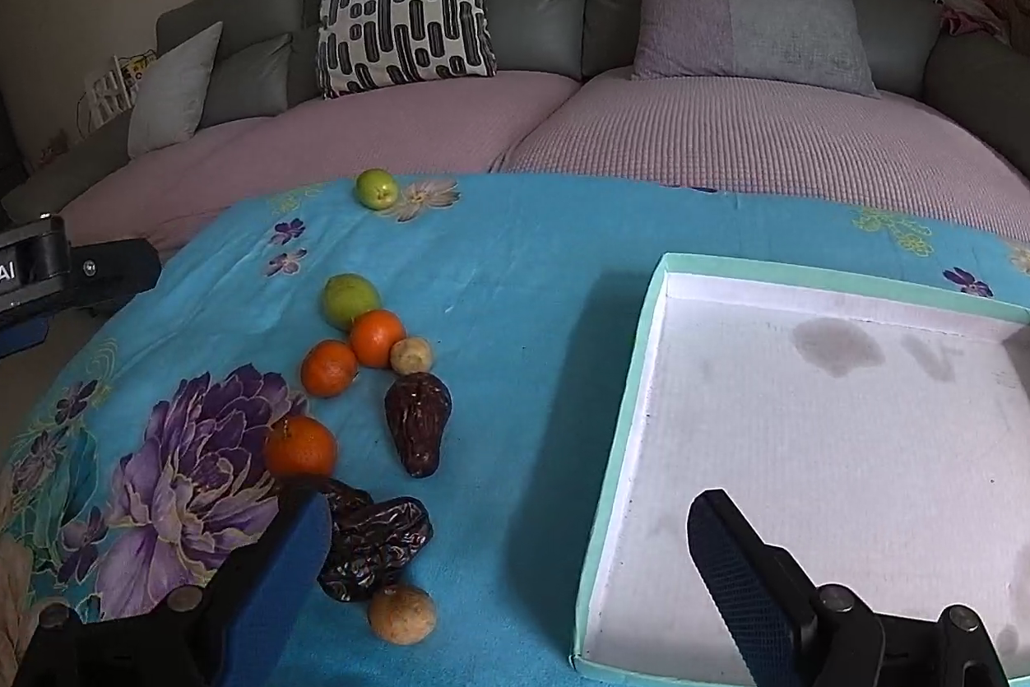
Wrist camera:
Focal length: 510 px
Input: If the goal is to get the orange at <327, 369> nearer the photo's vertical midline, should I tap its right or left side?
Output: Left
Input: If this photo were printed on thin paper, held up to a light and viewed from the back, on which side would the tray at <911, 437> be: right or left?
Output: Left
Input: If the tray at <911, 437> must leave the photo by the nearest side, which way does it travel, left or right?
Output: Right
